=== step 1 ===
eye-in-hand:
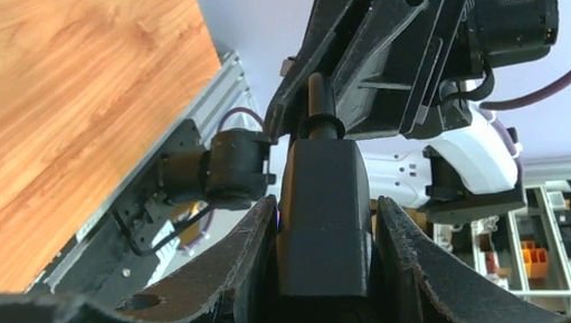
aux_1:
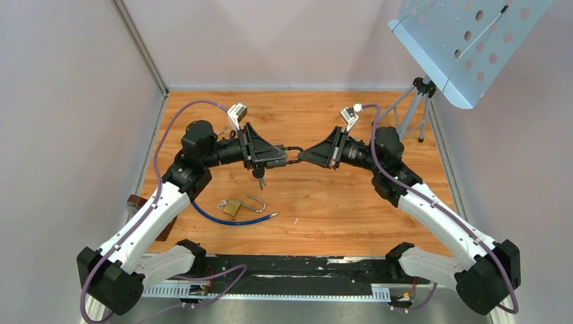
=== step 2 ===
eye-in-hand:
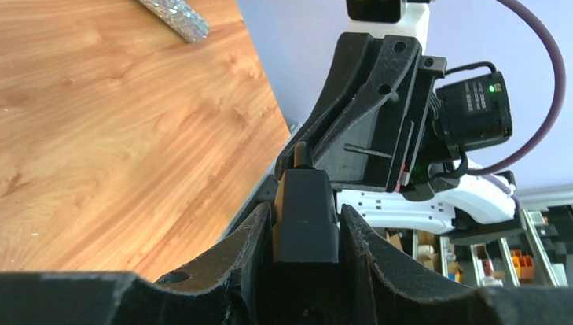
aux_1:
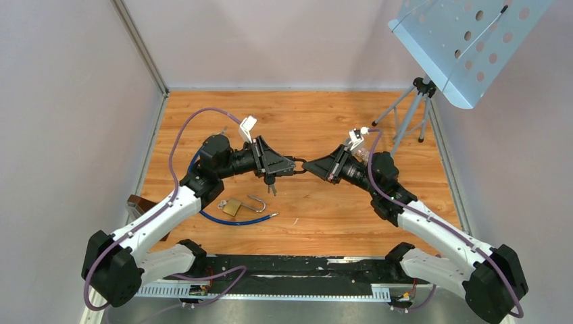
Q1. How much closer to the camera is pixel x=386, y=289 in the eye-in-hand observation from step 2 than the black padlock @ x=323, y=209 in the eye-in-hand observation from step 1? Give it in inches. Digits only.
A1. 1.6

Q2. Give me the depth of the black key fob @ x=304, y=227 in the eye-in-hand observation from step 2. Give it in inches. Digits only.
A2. 4.1

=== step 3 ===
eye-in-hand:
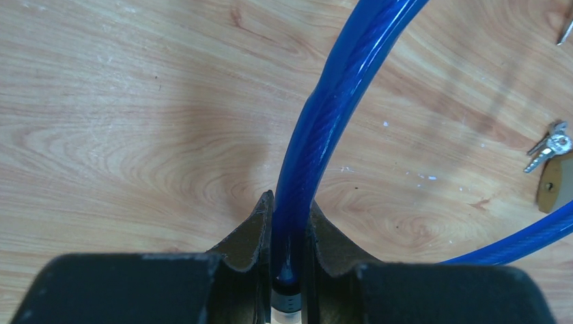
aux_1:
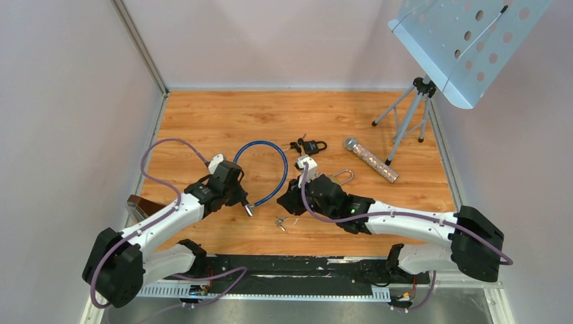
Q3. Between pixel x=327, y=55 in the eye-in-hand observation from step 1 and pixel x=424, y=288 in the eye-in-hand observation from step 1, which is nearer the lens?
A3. pixel x=424, y=288 in the eye-in-hand observation from step 1

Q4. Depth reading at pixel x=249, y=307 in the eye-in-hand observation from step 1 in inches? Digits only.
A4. 3.2

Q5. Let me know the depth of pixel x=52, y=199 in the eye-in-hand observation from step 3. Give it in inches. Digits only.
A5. 5.9

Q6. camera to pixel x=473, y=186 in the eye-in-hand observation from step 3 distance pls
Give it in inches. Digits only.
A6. 10.0

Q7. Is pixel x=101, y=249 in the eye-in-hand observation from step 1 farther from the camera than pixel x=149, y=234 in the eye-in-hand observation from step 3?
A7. Yes

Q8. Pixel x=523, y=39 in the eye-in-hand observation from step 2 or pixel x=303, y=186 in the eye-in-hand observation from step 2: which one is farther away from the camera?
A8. pixel x=523, y=39 in the eye-in-hand observation from step 2

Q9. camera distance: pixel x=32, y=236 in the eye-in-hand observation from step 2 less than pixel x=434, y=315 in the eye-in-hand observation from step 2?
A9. No

